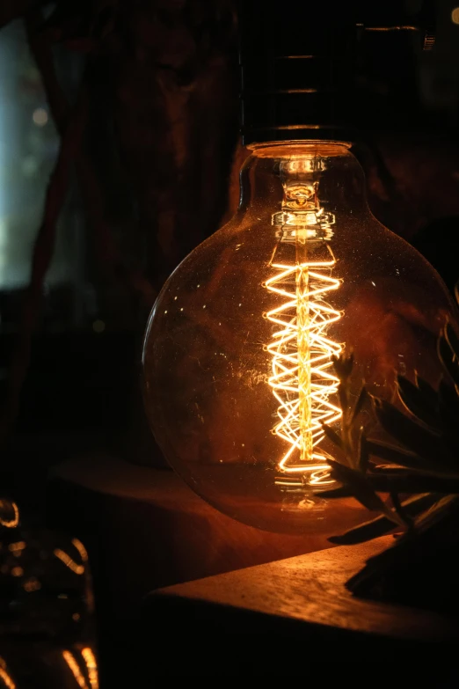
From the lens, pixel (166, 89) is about 53.0 cm away.
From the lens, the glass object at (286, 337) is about 44.3 cm away.
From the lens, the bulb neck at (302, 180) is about 45.0 cm away.
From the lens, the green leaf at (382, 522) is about 40.2 cm away.
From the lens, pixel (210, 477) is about 44.9 cm away.
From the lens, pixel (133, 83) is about 53.4 cm away.
